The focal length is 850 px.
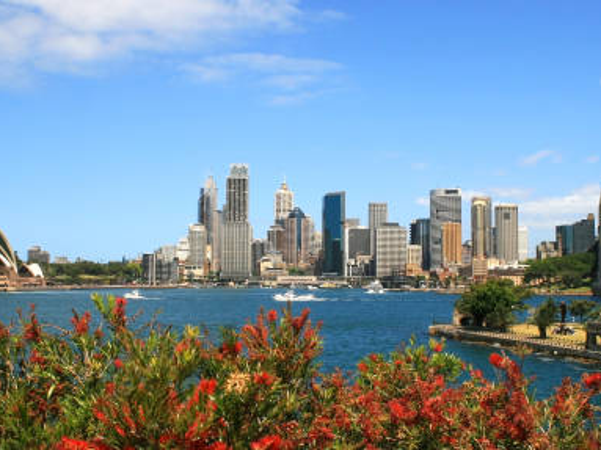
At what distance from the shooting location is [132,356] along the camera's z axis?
10.0 m

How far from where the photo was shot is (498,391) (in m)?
11.8

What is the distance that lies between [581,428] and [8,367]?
28.3 ft

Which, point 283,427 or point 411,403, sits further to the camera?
point 411,403

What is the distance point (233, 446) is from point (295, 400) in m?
1.79

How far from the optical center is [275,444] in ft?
26.0

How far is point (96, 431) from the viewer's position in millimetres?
10510

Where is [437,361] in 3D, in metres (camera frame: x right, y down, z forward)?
(3.15, 3.15, 19.55)

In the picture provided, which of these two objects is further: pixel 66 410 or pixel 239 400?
pixel 66 410

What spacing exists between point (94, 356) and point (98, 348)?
54 centimetres

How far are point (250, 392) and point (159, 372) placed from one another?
101 cm

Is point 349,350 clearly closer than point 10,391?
No

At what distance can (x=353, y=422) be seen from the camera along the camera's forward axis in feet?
41.7

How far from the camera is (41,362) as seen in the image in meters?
13.3

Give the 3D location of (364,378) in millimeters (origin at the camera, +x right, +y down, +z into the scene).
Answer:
(1396, 3332, 18387)

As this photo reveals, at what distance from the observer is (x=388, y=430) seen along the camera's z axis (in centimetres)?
1230

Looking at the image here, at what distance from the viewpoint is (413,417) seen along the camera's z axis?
11.7m

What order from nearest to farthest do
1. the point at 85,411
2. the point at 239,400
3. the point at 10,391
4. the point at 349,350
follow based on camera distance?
the point at 239,400
the point at 85,411
the point at 10,391
the point at 349,350

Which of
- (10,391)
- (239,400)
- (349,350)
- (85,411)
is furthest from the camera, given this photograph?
(349,350)

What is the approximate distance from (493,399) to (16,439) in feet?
21.0

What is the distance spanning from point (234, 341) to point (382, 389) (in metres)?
5.24

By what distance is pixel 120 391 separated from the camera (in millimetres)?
9345

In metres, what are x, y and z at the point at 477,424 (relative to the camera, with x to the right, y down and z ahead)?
(2.46, 2.76, 11.74)
